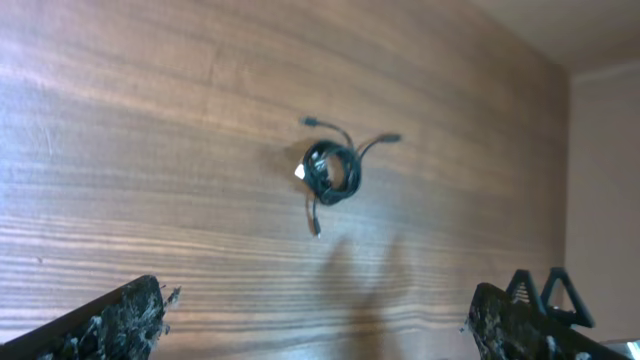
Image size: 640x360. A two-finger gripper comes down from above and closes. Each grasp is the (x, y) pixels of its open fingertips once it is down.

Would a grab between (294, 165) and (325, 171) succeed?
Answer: Yes

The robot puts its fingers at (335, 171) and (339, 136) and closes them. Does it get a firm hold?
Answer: Yes

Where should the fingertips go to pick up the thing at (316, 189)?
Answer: [[285, 165], [335, 175]]

